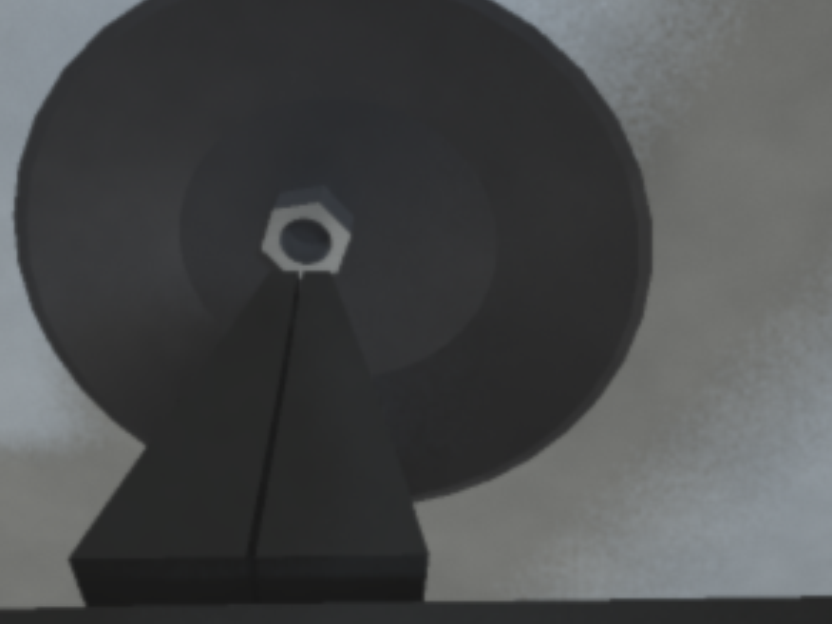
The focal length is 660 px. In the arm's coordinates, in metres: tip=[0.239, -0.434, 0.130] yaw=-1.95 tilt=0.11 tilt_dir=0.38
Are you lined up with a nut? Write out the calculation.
Nut: pixel (297, 249)
Going straight down, the gripper lands at: (319, 214)
Error right in the image ≈ -0.005 m
Error up in the image ≈ -0.007 m
Image right, in the arm's axes = (cos(yaw), sin(yaw)) = (cos(-1.95), sin(-1.95)) = (-0.370, -0.929)
Image up, in the arm's axes = (-sin(yaw), cos(yaw)) = (0.929, -0.370)
Move = error right · image right + error up · image up = -0.005 · (-0.370, -0.929) + (-0.007) · (0.929, -0.370) = (-0.005, 0.007) m
New position = tip + move = (0.239, -0.434) + (-0.005, 0.007) = (0.234, -0.427) m
Length of the move = √((-0.005)² + 0.007²) = 0.009 m
Lined up (within 0.02 m)? 0.009 < 0.02, so yes
